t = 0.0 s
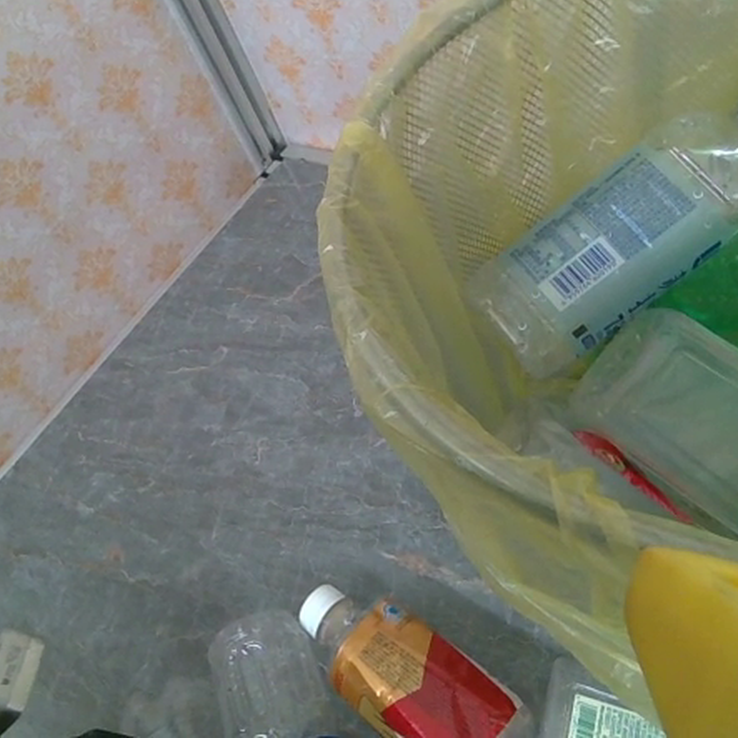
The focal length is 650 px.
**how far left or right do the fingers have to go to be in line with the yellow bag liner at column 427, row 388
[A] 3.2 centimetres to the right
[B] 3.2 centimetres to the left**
A

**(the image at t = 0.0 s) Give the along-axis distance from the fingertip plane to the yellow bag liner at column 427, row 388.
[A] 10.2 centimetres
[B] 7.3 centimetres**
B

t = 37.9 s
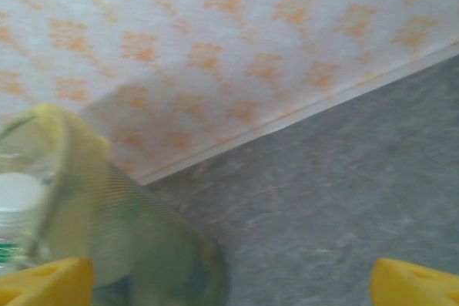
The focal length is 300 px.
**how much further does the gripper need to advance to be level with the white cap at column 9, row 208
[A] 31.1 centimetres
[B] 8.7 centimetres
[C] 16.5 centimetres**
B

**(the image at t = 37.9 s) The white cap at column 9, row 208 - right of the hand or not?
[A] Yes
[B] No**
B

